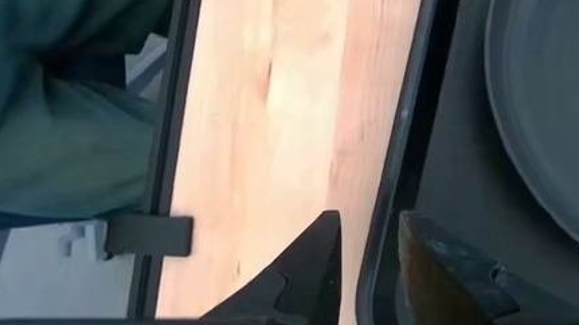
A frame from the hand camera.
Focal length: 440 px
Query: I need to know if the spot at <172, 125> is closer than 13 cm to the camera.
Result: nope
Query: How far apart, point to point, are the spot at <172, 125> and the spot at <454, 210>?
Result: approximately 191 mm
